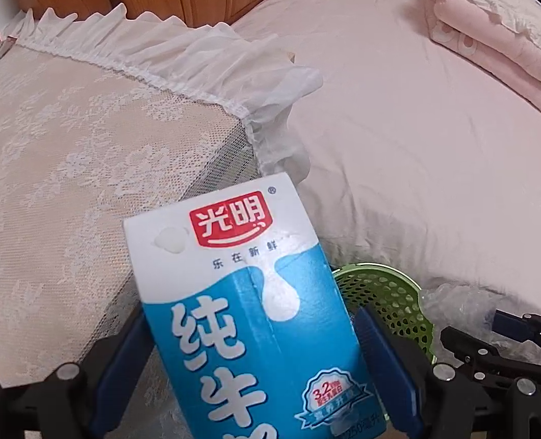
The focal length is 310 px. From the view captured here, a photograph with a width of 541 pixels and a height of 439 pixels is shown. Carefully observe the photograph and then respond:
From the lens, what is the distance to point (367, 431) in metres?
0.083

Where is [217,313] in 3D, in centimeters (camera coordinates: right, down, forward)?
(-1.6, 2.8, 9.0)

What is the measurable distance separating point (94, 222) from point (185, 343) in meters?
0.157

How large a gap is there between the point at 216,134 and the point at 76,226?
0.419ft

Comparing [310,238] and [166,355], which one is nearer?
[166,355]

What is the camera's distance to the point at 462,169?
640 millimetres

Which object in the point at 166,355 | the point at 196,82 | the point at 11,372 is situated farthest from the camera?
the point at 196,82

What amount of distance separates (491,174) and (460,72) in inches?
16.90

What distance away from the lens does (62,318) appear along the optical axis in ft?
0.558

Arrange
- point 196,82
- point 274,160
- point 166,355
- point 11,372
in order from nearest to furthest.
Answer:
point 166,355 < point 11,372 < point 196,82 < point 274,160

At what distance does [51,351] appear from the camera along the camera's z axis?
160mm

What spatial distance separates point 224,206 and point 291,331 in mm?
46

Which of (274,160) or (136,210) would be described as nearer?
(136,210)

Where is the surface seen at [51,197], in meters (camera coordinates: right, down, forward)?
(-0.175, -0.020, 0.209)

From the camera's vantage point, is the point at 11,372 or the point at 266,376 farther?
the point at 11,372

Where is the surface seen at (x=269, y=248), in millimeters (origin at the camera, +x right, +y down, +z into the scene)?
(0, 9, 100)

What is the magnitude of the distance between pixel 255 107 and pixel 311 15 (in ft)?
2.827

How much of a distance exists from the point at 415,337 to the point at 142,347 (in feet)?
1.804

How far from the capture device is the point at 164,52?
26.7cm

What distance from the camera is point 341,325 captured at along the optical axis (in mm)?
96

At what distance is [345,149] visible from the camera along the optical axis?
62.9cm

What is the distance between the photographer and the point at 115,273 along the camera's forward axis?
0.186m

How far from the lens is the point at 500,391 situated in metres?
0.112
